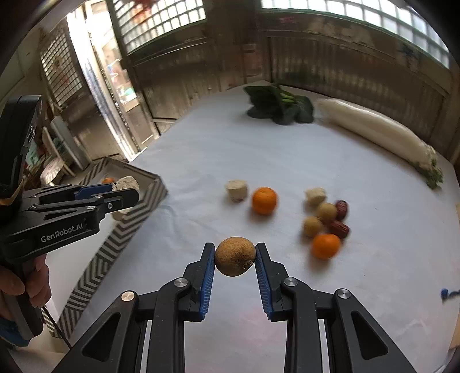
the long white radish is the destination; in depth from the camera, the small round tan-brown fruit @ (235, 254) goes farther
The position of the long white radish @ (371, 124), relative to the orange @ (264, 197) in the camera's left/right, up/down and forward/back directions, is 24 cm to the right, 15 cm up and 4 cm forward.
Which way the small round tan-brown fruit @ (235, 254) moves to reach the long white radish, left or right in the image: right.
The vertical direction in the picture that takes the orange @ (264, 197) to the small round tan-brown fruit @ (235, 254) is down.
